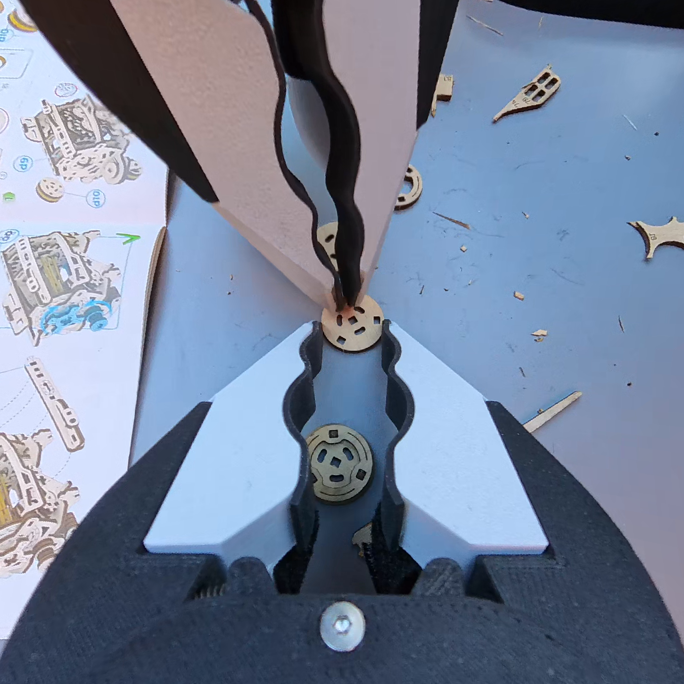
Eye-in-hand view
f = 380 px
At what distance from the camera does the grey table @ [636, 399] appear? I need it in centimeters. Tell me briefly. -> Around 14.7 cm.
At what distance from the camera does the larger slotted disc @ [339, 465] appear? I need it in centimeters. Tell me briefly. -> Depth: 13.7 cm.
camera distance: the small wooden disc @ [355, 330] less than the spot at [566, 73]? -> yes
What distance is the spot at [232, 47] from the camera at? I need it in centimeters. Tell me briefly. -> 8.2 cm from the camera.
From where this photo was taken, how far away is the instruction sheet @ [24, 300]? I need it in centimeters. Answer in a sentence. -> Its depth is about 15.4 cm.
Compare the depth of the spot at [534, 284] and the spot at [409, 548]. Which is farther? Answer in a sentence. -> The spot at [534, 284] is further away.
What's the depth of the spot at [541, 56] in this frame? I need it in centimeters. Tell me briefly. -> Approximately 20.9 cm.
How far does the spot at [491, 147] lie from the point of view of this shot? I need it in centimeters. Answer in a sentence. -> It's roughly 18.9 cm from the lens.
